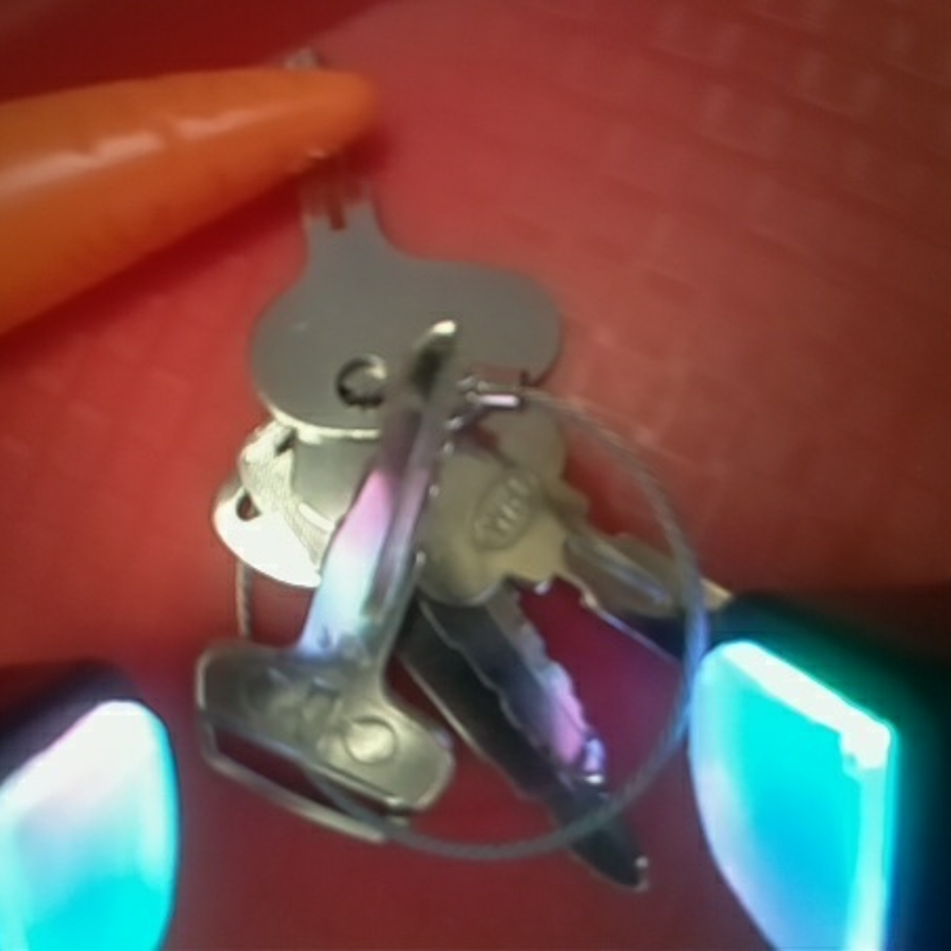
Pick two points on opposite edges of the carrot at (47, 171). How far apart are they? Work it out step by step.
Actual size ≈ 2.0 cm
Edge pixels: (19, 102), (94, 285)
Size in the image = √((94 - 19)² + (285 - 102)²) = 198 px
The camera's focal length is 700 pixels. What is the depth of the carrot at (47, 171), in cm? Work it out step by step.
Depth = focal length × actual size / size in the image = 700 × 2.0 / 198 = 7.1 cm
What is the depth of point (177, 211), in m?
0.07
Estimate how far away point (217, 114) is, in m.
0.07
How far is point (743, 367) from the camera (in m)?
0.07
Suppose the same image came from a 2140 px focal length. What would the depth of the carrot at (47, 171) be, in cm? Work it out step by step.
Depth = focal length × actual size / size in the image = 2140 × 2.0 / 198 = 21.6 cm
